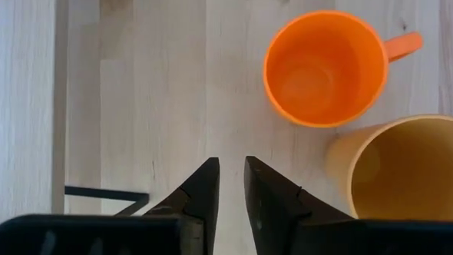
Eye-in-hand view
Query: In this picture, the orange cup is left of the gripper or right?
Result: right
Query: Is the orange cup still farther away than 6 cm along the line the tool tip is pointing? Write 1 for yes and 0 for no.
Result: 1
